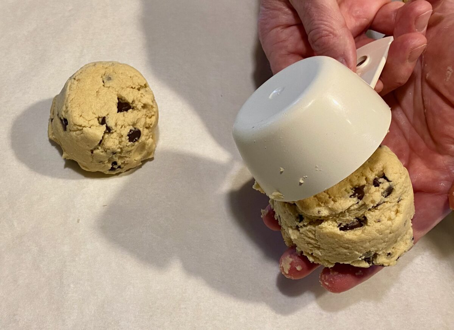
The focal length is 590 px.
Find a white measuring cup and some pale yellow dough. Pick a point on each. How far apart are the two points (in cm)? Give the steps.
White measuring cup: pixel (313, 124), depth ≈ 25.9 cm
Pale yellow dough: pixel (354, 217), depth ≈ 29.8 cm
Offset in the image plane ≈ 5.1 cm
Depth offset = 29.8 − 25.9 = 3.9 cm
Total distance = √(offset in the image plane² + depth offset²) = √(5.1² + 3.9²) = 6.4 cm
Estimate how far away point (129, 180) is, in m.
0.371
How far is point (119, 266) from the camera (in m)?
0.348
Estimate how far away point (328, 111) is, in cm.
26.0
